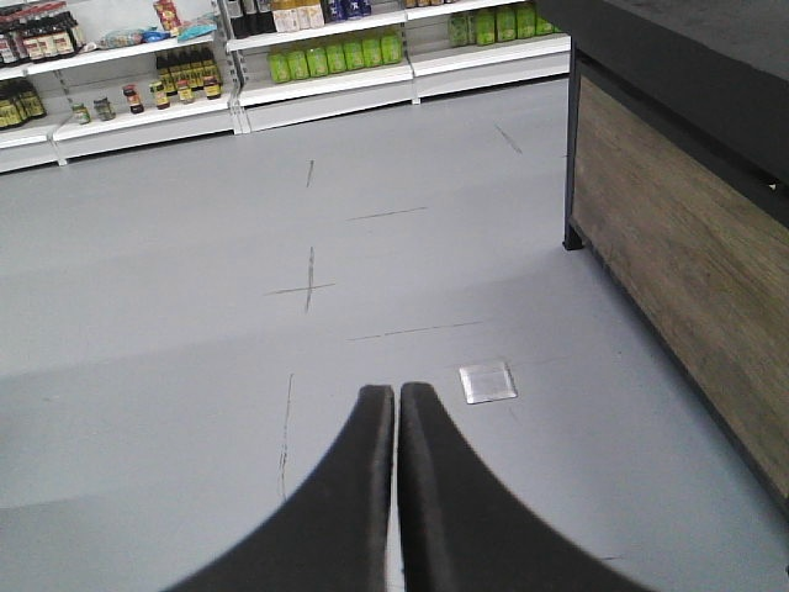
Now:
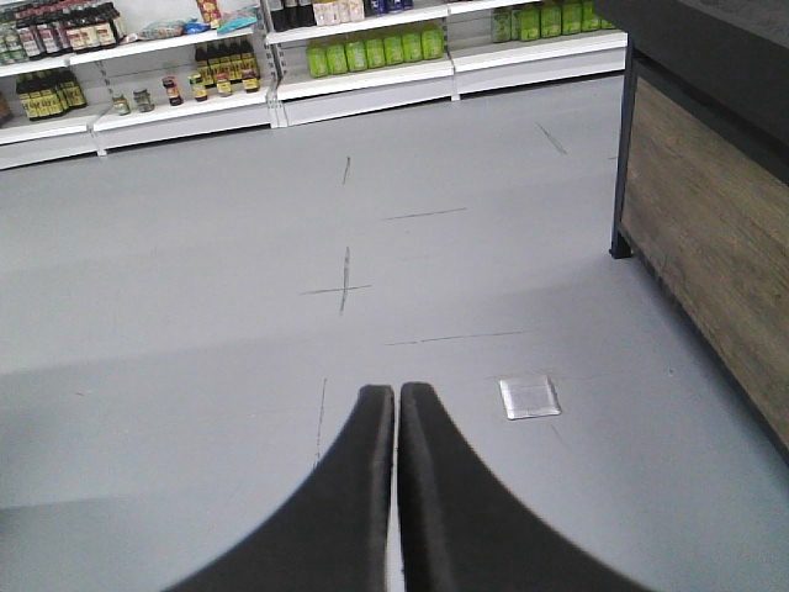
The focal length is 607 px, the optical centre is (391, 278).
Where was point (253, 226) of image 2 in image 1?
[218, 230]
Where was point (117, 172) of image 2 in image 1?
[79, 181]
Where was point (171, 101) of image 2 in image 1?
[133, 109]
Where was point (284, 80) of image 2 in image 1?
[246, 87]
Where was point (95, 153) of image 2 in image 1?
[56, 163]
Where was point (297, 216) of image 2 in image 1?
[262, 219]
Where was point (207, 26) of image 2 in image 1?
[167, 34]
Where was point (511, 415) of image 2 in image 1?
[470, 399]
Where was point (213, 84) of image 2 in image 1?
[175, 91]
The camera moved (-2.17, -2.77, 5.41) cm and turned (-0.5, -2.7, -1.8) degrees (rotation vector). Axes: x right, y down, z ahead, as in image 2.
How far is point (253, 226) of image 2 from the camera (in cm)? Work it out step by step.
In image 1: (218, 230)
Lens distortion: small
Without the rotation = (218, 230) rotated by (0.5, 2.7, 1.8) degrees = (250, 220)
Parallax in y = 220 - 226 = -6 px, too small to triangulate
Estimated depth: about 228.2 cm
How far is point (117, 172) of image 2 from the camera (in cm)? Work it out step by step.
In image 1: (79, 181)
Lens distortion: small
Without the rotation = (79, 181) rotated by (0.5, 2.7, 1.8) degrees = (117, 169)
Parallax in y = 169 - 172 = -3 px, too small to triangulate
Estimated depth: about 297.3 cm
